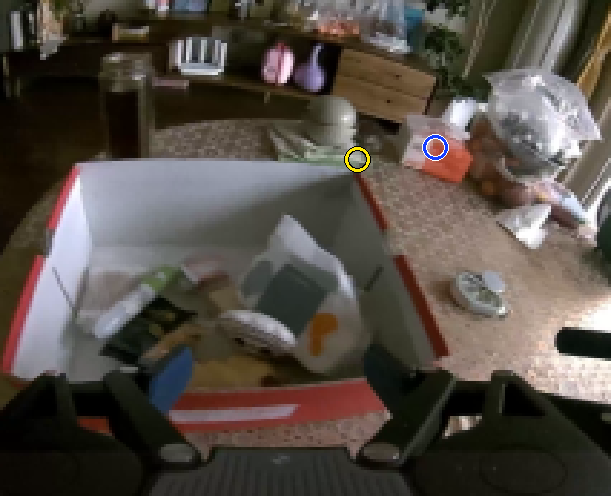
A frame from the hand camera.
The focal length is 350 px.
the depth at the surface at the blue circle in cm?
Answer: about 58 centimeters
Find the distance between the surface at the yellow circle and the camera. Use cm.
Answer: about 58 centimeters
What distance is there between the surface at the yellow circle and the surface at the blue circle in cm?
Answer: about 15 centimeters
